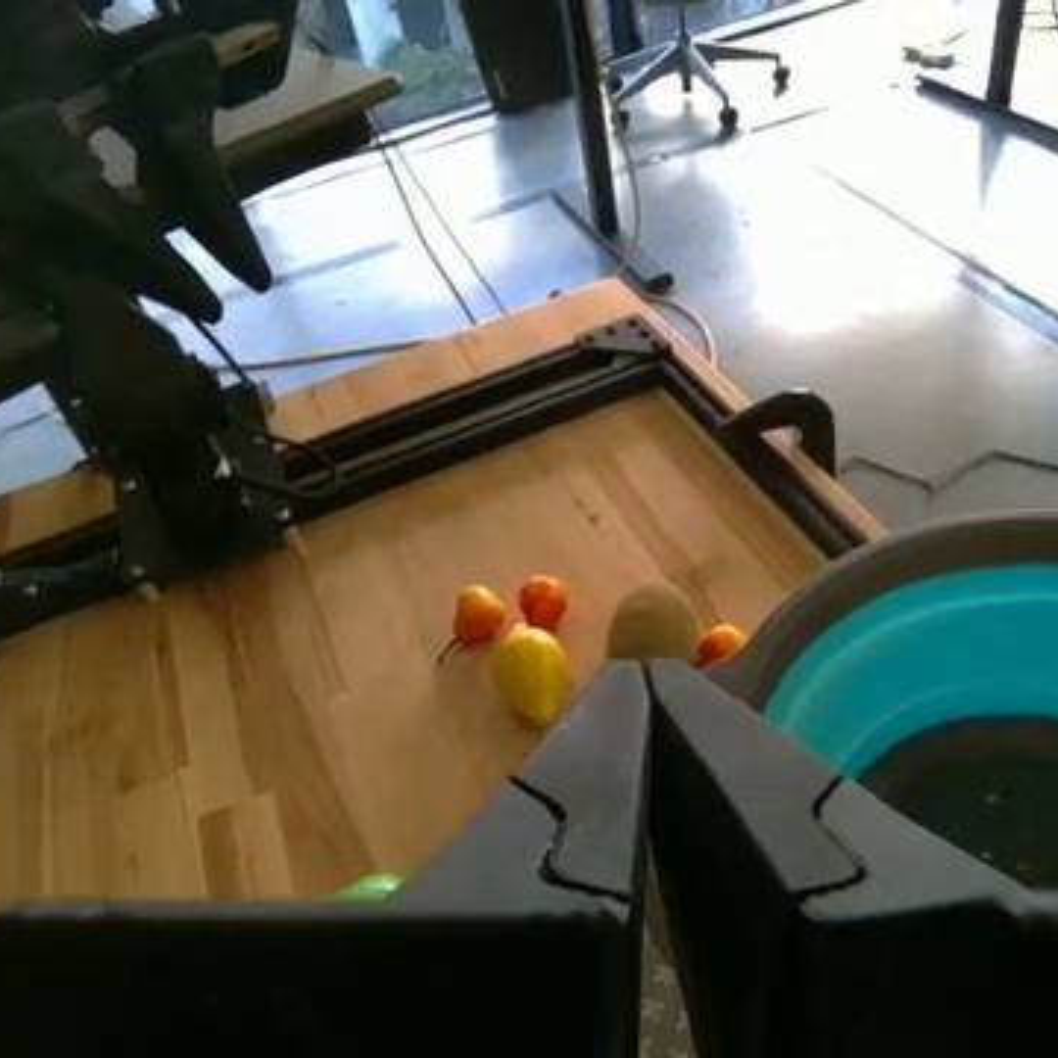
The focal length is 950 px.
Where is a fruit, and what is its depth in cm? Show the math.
Position in the image: (530, 656)
Edges: (533, 627), (533, 724)
Size in the image = 724 - 627 = 97 px
Actual size ≈ 5.4 cm
Distance = focal length · actual size / size in the image = 950 · 5.4 / 97 = 52.9 cm
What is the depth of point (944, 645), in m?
0.32
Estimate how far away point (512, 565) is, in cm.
64.3
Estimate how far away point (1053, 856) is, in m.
0.30
